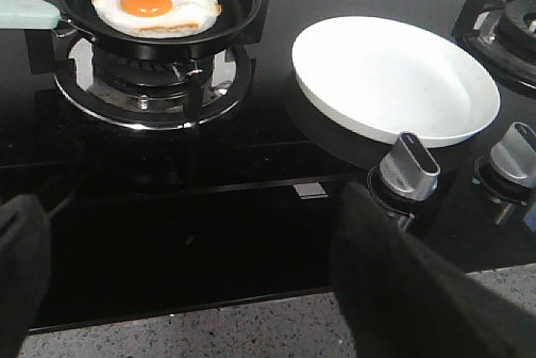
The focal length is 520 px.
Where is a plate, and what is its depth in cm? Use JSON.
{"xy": [385, 78], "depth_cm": 50.0}
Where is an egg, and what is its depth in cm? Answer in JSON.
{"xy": [146, 6], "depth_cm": 41.8}
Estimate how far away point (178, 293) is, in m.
0.315
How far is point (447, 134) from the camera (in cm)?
43.6
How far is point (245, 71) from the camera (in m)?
0.477
